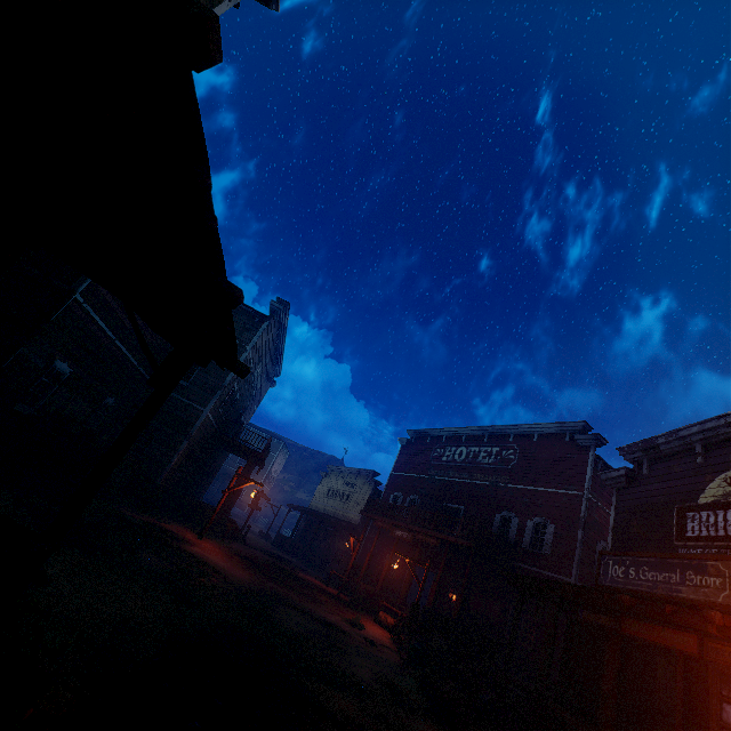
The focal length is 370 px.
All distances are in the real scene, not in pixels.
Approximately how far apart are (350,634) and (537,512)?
1214cm

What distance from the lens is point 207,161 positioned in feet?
7.30

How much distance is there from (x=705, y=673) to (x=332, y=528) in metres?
28.0

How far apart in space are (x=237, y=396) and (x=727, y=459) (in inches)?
856

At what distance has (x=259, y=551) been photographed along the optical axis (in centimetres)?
2272

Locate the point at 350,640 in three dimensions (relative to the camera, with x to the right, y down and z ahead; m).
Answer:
(-0.46, 8.21, 10.92)

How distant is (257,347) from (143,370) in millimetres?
6433

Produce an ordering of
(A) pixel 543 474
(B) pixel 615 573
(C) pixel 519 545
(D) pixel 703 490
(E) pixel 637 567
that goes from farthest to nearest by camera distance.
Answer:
(A) pixel 543 474, (C) pixel 519 545, (D) pixel 703 490, (B) pixel 615 573, (E) pixel 637 567

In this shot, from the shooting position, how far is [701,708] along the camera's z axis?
761cm

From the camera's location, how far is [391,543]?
1027 inches

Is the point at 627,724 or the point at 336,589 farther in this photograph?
the point at 336,589

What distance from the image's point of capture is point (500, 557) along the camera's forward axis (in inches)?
758

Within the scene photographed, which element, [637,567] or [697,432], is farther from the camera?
[697,432]

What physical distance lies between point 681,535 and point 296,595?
12532 millimetres

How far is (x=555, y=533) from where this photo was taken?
58.5 ft

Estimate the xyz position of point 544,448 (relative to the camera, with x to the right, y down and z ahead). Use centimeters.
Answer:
(1030, 477, 2106)

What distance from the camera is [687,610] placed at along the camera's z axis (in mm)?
6906

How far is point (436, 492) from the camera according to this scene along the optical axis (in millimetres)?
25500

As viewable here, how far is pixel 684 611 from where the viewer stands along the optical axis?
6.89 m

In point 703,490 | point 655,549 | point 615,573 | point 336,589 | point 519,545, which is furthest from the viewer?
point 336,589

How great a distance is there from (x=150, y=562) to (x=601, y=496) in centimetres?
1968

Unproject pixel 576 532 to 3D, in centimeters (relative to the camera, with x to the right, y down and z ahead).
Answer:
(989, 785, 1716)

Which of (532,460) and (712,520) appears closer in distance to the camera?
(712,520)
